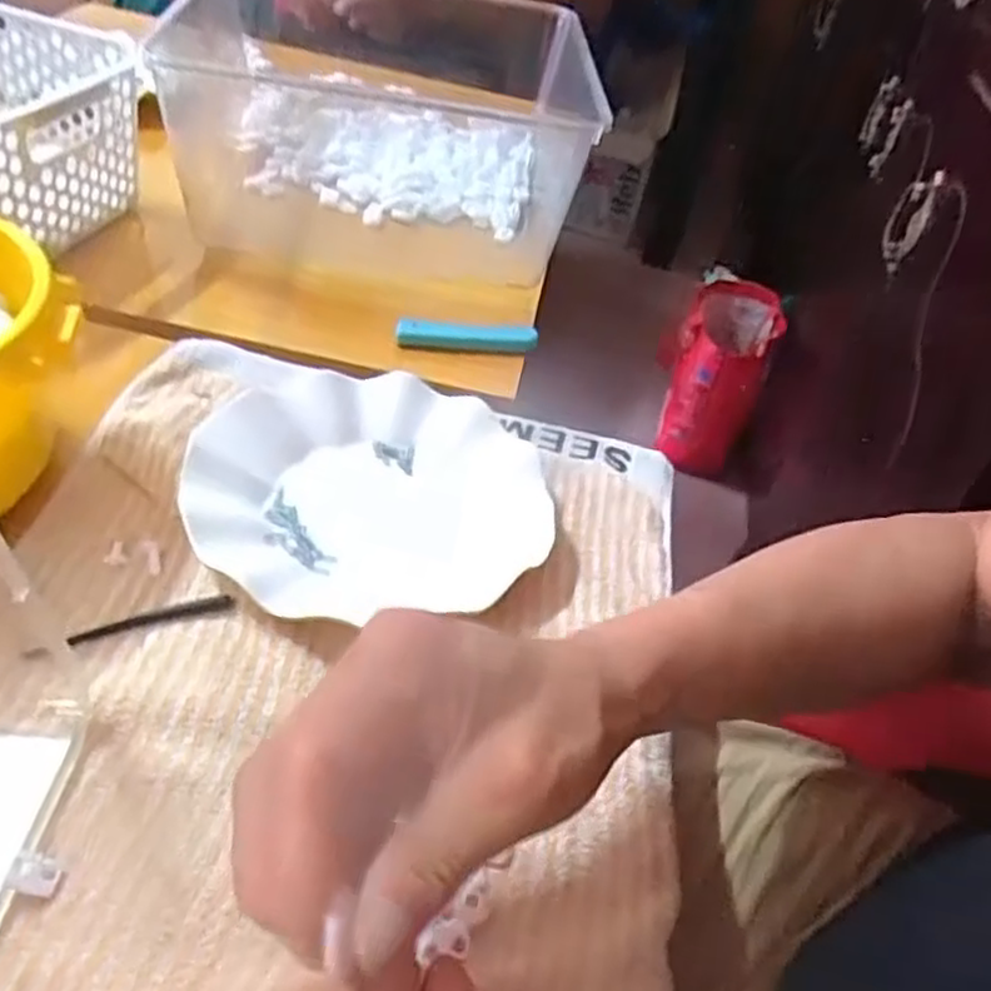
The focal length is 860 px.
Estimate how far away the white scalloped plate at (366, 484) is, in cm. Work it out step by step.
Edge pixels: (176, 499), (554, 501)
Real size ≈ 20.0 cm
Size in the image = √((554 − 176)² + (501 − 499)²) = 378 px
Depth = focal length × real size ÷ size in the image = 860 × 20.0 ÷ 378 = 45.5 cm
